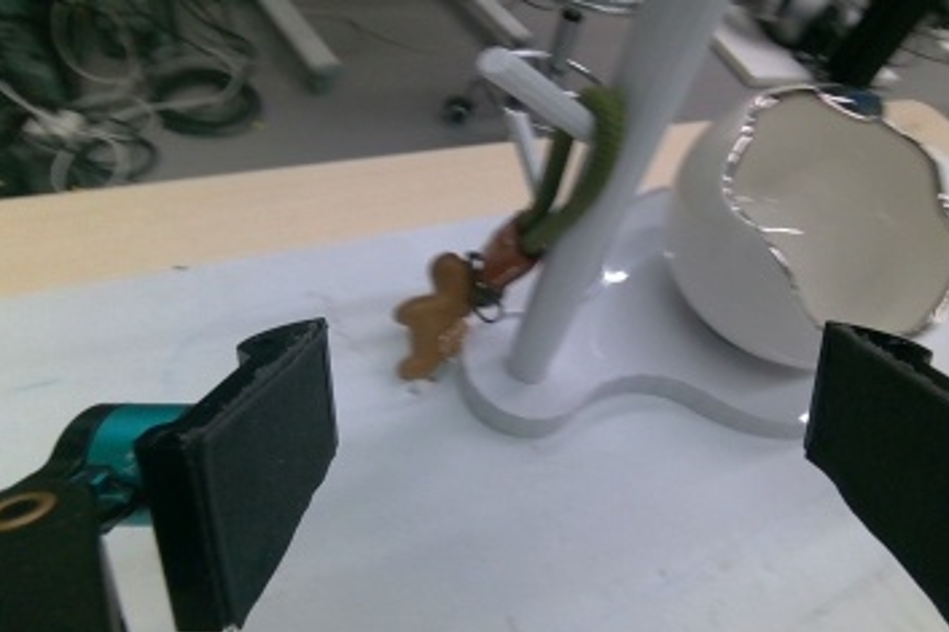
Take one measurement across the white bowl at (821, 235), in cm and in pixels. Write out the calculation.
Real span ≈ 13.6 cm
Opposite edges: (684, 292), (934, 167)
Span in the image = sqrt((934 - 684)^2 + (292 - 167)^2) = 280 px
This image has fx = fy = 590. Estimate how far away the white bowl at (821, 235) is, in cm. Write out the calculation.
Distance from the camera = focal length * real span / span in the image = 590 * 13.6 / 280 = 28.7 cm
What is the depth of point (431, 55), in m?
1.593
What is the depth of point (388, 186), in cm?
35.4
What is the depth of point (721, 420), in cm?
28.2
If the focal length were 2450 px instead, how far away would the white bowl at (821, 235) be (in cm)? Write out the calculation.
Distance from the camera = focal length * real span / span in the image = 2450 * 13.6 / 280 = 119.0 cm
